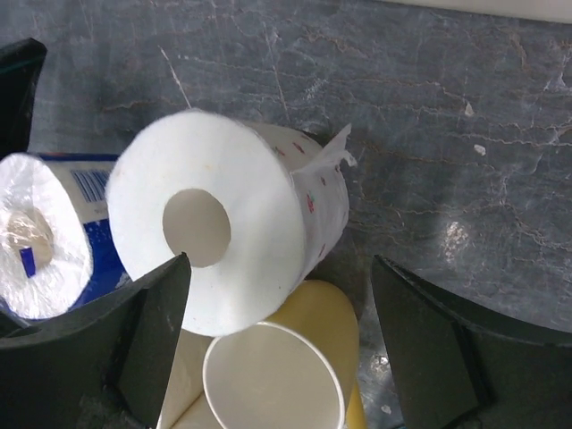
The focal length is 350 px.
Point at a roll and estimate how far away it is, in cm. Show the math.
Location: (247, 197)
Edge pixels: (214, 335), (236, 121)
Apparent size = √((236 − 214)² + (335 − 121)²) = 215 px
Physical size ≈ 10.3 cm
Depth = focal length × physical size ÷ apparent size = 350 × 10.3 ÷ 215 = 16.8 cm
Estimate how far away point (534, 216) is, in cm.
21.6
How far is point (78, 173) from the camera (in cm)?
20.7
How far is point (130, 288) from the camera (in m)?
0.107
